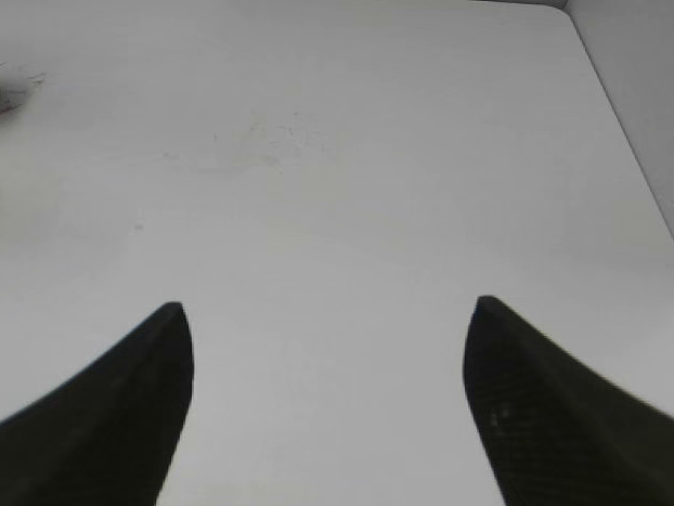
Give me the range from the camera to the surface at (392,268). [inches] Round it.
Seen from the camera, the surface at (392,268) lies at a depth of 15 in.

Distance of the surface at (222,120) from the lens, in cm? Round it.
The distance between the lens and the surface at (222,120) is 47 cm.

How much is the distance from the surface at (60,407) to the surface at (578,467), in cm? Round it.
As the crow flies, the surface at (60,407) to the surface at (578,467) is 7 cm.

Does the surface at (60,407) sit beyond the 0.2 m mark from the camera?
No

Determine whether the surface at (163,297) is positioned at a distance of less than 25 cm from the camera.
No

